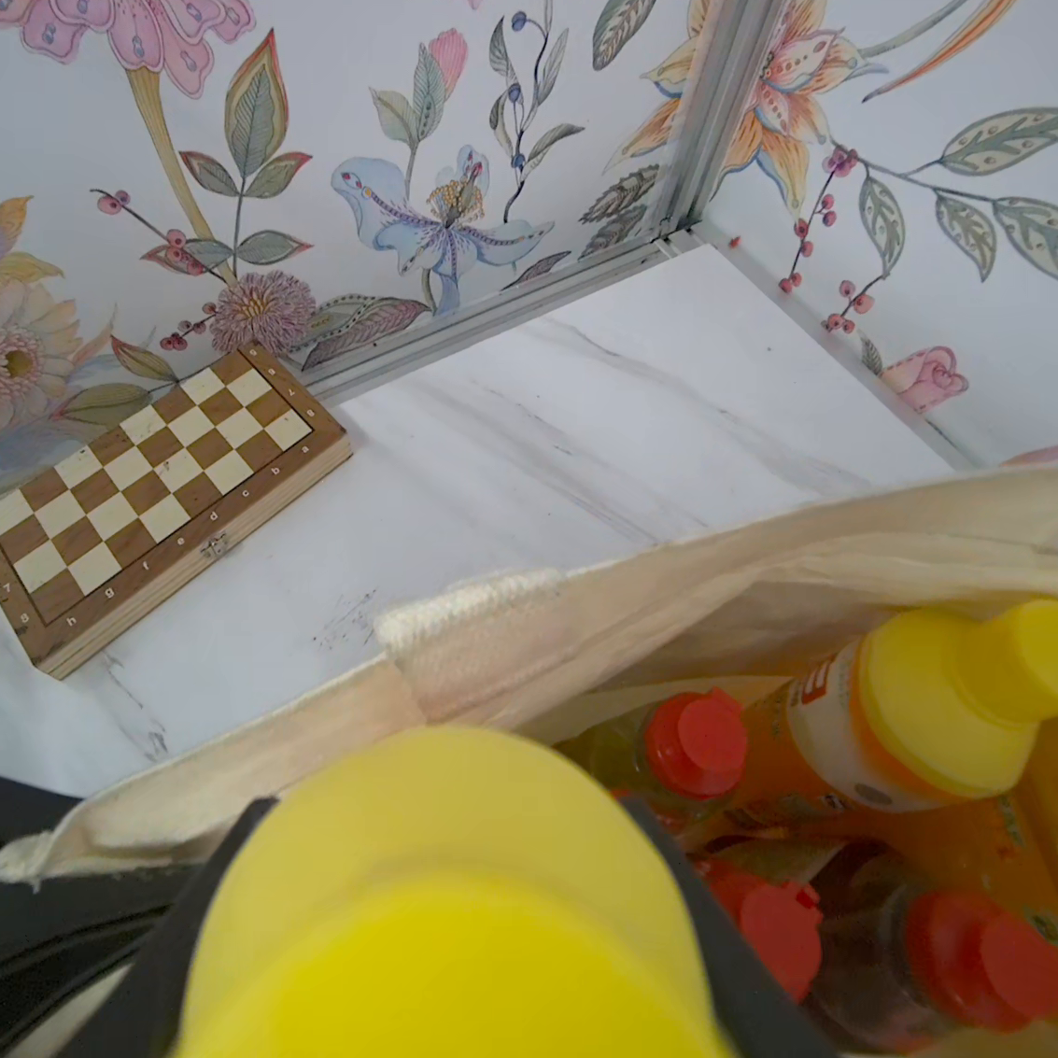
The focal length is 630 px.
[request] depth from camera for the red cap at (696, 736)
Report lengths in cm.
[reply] 19.5 cm
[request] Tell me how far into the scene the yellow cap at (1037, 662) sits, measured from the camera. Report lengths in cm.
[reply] 17.0 cm
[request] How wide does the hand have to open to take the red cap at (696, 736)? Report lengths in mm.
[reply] 31 mm
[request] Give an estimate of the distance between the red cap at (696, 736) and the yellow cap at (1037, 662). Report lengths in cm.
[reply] 9.1 cm
